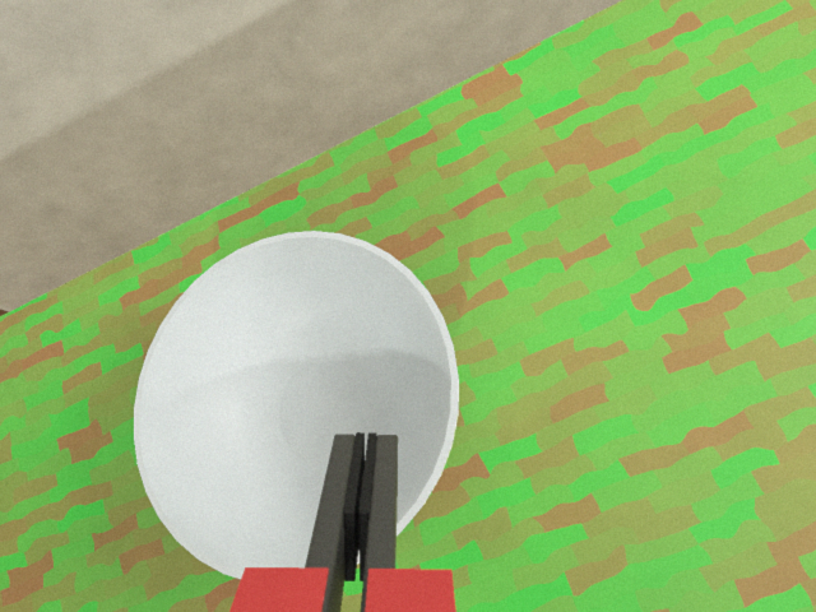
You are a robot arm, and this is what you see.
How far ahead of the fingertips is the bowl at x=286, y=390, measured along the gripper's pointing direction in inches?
Approximately 6 inches.

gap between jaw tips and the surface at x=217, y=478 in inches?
Approximately 6 inches.

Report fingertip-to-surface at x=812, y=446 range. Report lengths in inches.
Approximately 8 inches.

